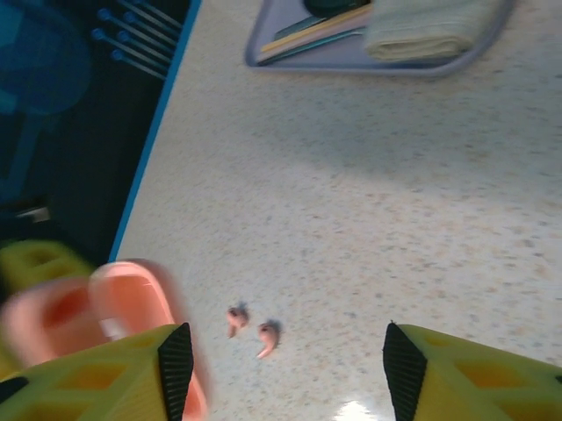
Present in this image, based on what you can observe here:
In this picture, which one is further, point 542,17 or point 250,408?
point 250,408

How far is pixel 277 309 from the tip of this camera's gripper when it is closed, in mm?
228

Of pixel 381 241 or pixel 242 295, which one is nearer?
pixel 381 241

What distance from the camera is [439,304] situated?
0.704 feet

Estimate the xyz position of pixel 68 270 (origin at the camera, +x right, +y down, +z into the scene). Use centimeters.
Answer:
(-8.3, 2.2, 13.2)

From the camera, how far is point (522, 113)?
0.672 feet

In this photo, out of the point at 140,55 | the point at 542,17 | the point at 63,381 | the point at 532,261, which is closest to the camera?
the point at 63,381

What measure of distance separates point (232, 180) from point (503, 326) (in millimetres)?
313

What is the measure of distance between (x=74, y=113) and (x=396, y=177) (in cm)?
61.0

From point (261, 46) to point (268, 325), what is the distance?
1.086 feet

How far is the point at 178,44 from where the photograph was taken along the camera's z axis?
0.701 m

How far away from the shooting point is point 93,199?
674 millimetres

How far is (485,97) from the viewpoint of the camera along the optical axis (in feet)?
0.730

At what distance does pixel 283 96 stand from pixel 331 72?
6.9 cm

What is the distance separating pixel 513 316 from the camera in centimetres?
18.6

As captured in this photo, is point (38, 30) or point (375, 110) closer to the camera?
point (375, 110)

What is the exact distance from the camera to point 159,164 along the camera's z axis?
0.600 meters

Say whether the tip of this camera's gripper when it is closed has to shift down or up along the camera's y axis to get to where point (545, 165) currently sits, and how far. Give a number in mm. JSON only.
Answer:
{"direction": "up", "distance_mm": 62}

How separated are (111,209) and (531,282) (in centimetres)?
70.9

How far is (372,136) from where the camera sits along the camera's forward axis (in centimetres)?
28.1

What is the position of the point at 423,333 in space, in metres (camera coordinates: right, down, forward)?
(0.034, 0.028, 0.081)

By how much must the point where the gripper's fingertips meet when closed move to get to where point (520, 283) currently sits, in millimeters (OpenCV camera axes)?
(129, 4, 94)

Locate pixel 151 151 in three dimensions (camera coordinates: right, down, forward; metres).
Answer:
(-0.246, -0.118, 0.644)

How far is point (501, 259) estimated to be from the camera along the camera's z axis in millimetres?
196

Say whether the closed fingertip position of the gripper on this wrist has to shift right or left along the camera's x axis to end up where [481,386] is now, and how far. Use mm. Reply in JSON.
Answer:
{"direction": "right", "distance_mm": 37}

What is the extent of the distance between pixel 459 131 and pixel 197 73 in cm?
46.6

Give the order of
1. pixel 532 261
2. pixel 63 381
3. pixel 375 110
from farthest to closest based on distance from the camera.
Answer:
pixel 375 110
pixel 532 261
pixel 63 381
